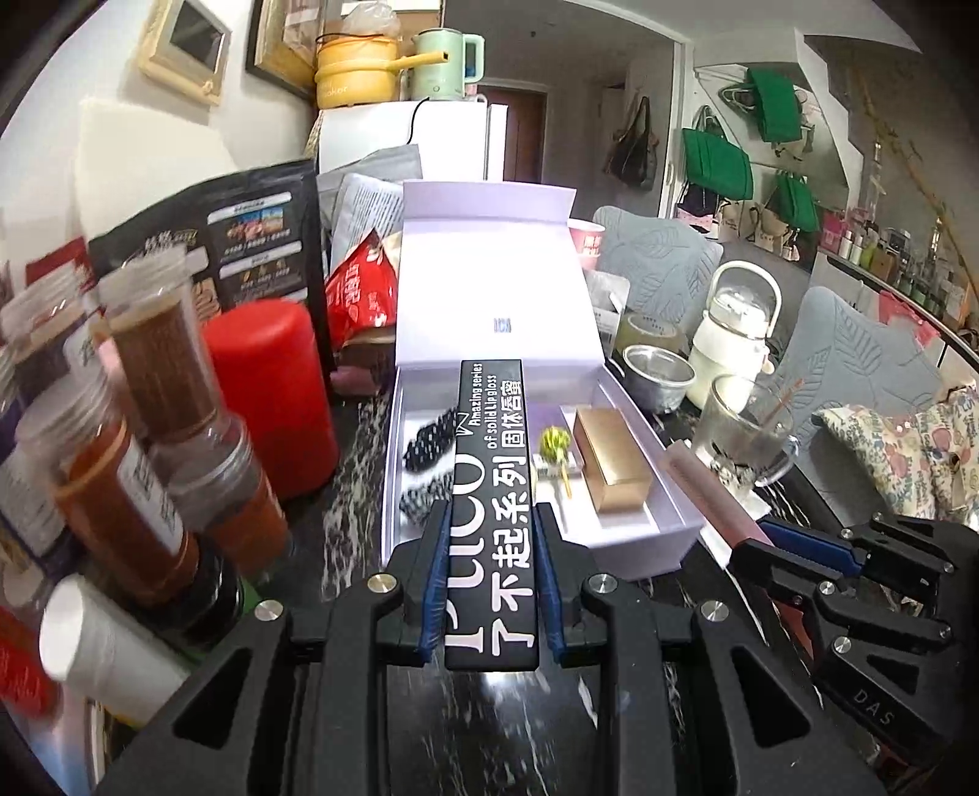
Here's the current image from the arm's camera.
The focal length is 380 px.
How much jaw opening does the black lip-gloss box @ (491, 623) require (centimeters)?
2.4 cm
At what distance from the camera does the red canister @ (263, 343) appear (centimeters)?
21.8 cm
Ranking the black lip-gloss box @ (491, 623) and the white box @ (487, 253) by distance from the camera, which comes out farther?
The white box
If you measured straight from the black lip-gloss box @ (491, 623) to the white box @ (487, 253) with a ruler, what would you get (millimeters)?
418 mm
